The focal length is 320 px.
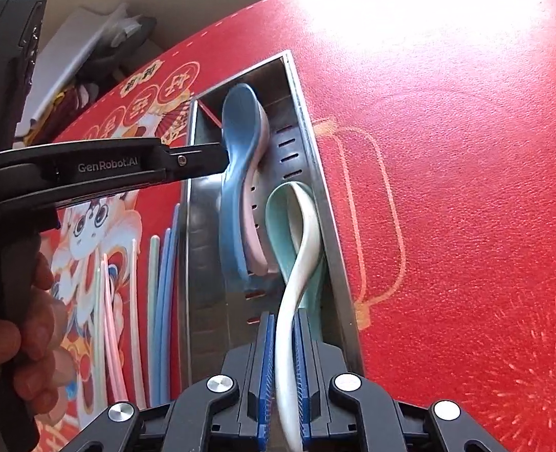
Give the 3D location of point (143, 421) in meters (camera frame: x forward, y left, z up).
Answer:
(0.066, 0.036, -0.051)

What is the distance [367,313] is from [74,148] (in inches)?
6.20

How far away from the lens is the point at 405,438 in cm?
6.1

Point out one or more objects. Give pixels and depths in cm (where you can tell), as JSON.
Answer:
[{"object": "blue spoon", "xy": [235, 123], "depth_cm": 21.3}, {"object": "pink spoon", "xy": [253, 242], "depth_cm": 18.5}, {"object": "tray", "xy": [290, 124]}, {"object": "mint spoon", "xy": [281, 214], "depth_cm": 17.6}, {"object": "white spoon", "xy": [305, 235]}]

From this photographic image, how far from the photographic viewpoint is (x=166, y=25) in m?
1.004

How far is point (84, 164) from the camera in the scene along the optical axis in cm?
9.7

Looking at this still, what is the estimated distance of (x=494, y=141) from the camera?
16.6cm

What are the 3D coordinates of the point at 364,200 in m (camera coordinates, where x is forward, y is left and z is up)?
(0.192, -0.054, 0.016)

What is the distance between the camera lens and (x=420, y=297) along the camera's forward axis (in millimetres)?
153

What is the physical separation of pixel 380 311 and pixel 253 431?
11.5cm

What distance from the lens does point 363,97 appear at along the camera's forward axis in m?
0.228

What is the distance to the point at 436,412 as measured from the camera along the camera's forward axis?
0.061 m

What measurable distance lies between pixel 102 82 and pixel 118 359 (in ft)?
3.350

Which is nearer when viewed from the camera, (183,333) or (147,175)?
(147,175)

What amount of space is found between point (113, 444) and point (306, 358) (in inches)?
2.34

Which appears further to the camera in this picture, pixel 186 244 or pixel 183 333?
pixel 186 244

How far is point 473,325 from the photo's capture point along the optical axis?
134mm

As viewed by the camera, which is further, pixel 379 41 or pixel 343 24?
pixel 343 24
